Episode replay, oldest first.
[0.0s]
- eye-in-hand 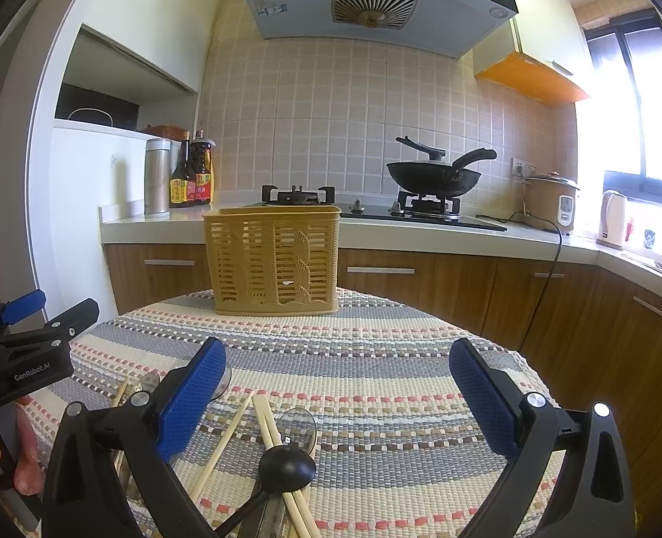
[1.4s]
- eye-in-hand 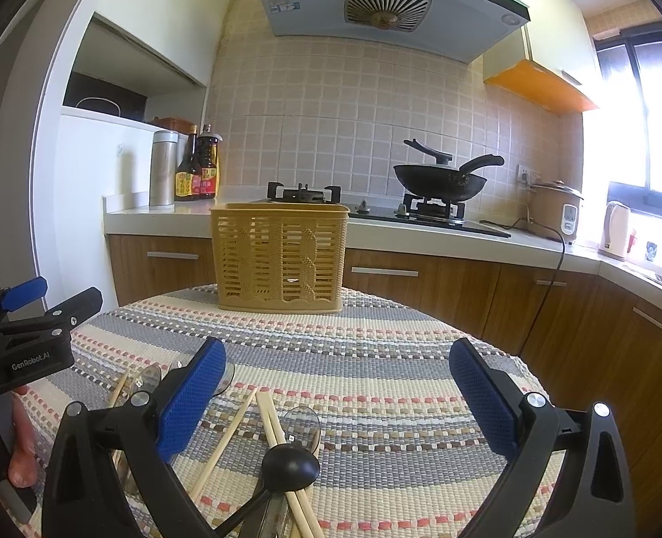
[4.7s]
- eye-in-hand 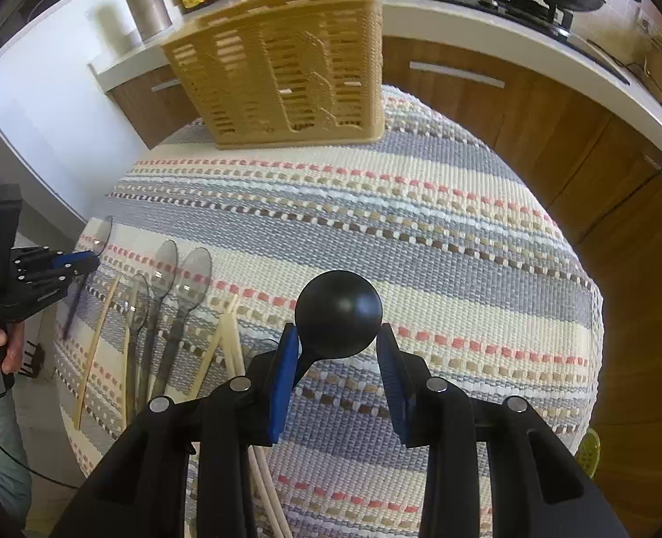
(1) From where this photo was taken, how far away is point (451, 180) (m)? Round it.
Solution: ~0.22 metres
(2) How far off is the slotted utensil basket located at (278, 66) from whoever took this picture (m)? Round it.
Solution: ~0.17 metres
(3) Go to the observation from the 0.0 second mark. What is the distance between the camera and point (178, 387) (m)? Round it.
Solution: ~0.07 metres
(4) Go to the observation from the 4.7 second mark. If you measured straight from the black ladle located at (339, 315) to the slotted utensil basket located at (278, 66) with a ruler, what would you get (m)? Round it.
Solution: ~0.19 metres
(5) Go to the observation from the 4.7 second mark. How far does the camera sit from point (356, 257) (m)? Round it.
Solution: ~0.20 metres
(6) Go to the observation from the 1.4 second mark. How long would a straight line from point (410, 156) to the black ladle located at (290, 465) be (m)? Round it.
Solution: ~1.14 metres
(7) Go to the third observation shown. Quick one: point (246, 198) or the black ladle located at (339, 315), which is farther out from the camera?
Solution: point (246, 198)
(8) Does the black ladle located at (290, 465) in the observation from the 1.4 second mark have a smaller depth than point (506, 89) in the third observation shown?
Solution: yep
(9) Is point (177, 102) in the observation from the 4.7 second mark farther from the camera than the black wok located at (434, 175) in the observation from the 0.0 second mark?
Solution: nope
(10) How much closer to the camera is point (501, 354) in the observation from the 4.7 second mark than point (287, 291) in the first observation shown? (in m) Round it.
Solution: 0.21 metres
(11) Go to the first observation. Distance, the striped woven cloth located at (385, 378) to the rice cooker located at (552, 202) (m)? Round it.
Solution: ~1.09 metres
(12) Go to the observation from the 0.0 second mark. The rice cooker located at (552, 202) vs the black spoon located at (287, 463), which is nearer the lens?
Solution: the black spoon
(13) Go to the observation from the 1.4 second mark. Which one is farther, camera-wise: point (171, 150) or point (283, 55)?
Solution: point (283, 55)
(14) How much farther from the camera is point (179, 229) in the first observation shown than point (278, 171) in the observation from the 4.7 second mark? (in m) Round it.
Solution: 0.28 metres
